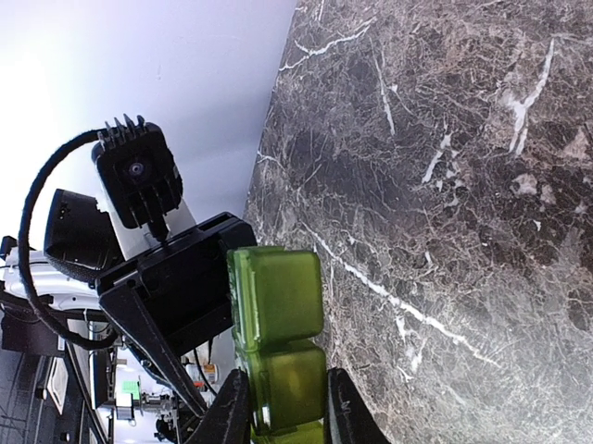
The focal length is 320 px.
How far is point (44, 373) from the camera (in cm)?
318.1
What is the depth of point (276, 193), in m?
0.476
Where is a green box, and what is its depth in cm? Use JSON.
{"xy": [276, 296], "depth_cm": 8.8}
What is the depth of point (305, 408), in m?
0.084
